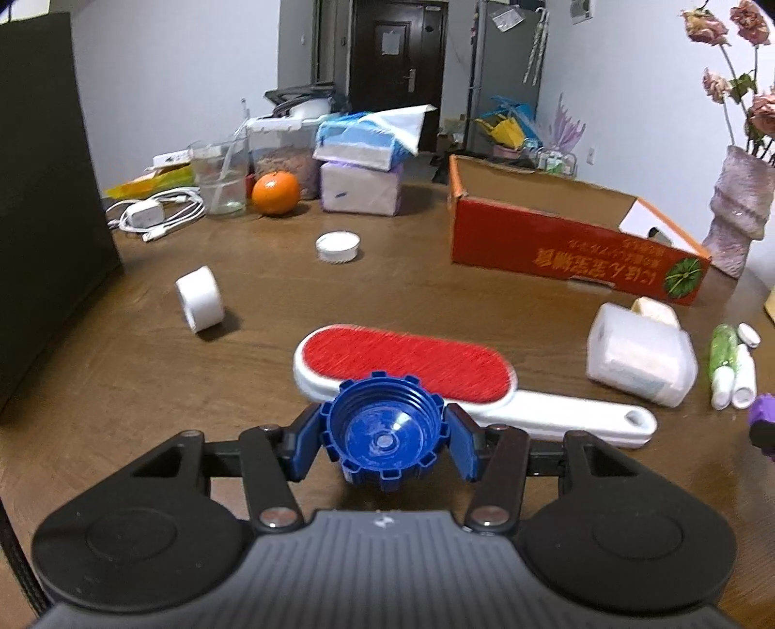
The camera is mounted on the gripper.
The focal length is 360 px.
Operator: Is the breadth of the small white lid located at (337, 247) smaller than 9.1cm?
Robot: Yes
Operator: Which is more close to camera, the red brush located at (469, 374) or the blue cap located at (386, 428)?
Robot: The closer one is the blue cap.
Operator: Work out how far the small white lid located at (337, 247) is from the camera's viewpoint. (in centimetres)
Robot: It's 34.2cm away.
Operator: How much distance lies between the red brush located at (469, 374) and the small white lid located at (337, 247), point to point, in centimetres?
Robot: I get 20.0cm.
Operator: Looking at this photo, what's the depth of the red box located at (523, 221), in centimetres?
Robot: The camera is 31.6cm from the red box located at (523, 221).
